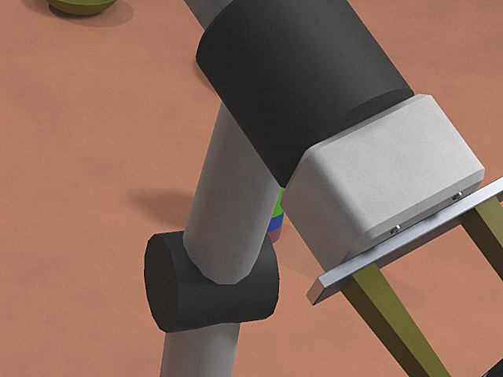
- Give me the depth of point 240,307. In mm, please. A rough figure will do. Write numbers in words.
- eight hundred sixty-three millimetres
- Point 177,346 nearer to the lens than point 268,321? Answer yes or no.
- yes
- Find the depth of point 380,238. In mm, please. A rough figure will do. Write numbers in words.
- five hundred fifty-eight millimetres
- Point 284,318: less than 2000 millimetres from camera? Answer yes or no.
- yes
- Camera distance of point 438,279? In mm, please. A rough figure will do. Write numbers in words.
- one thousand one hundred eighty-seven millimetres
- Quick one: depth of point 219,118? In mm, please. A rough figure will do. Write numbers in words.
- seven hundred eighty millimetres
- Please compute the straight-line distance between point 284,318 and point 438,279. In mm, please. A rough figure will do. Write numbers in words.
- one hundred sixty-two millimetres
